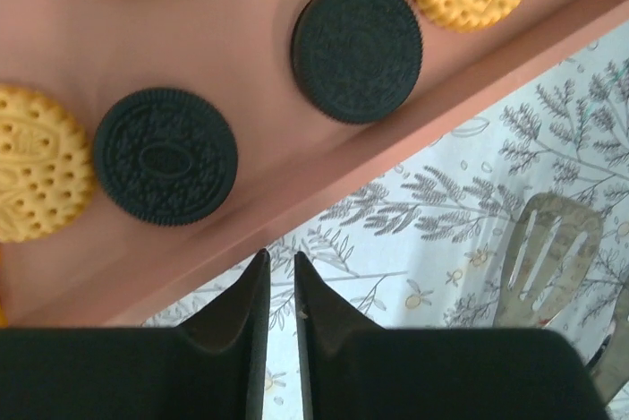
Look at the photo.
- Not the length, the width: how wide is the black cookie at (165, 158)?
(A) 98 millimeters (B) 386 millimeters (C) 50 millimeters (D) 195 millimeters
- (C) 50 millimeters
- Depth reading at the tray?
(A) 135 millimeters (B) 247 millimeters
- (A) 135 millimeters
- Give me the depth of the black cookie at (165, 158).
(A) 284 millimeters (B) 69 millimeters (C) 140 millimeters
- (C) 140 millimeters
